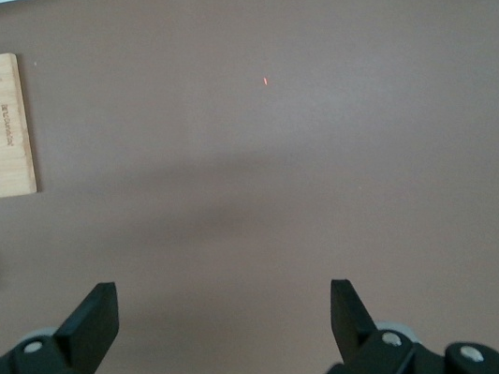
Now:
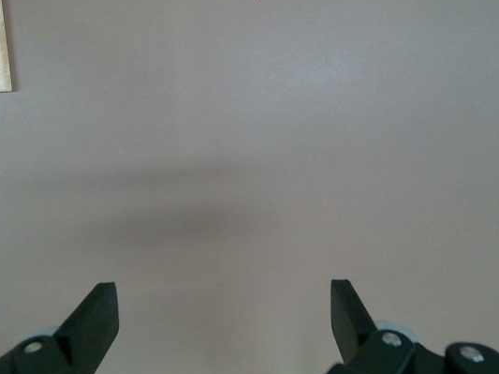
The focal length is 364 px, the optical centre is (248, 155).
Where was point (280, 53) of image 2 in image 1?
[295, 137]
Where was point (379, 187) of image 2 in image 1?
[410, 264]
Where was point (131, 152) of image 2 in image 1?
[154, 244]
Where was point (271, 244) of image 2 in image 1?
[301, 329]
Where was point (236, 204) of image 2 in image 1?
[262, 291]
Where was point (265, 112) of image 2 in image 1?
[284, 196]
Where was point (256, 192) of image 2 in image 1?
[281, 278]
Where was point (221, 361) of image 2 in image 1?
out of view
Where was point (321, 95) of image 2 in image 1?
[340, 175]
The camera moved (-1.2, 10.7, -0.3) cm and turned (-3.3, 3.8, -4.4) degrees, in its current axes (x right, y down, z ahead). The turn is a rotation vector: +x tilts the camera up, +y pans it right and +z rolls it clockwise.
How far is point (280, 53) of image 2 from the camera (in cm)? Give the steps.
In image 1: (295, 137)
Lens distortion: small
Corrected for the turn = (295, 137) rotated by (3.3, -3.8, 4.4) degrees = (273, 119)
Parallax in y = 119 - 53 = 66 px
Pixels from centre = 119 - 155 = -36 px
Depth = (focal length * move down - pixels from centre * move ahead) / parallax = (364 * 10.7 - (-36) * (-0.3)) / 66 = (3894.8 - 10.8) / 66 = 3884 / 66 = 58.8 cm
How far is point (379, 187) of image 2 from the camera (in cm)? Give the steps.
In image 1: (410, 264)
Lens distortion: small
Corrected for the turn = (410, 264) rotated by (3.3, -3.8, 4.4) degrees = (372, 250)
Parallax in y = 250 - 187 = 63 px
Pixels from centre = 250 - 155 = 95 px
Depth = (focal length * move down - pixels from centre * move ahead) / parallax = (364 * 10.7 - 95 * (-0.3)) / 63 = (3894.8 - (-28.5)) / 63 = 3923.3 / 63 = 62.3 cm
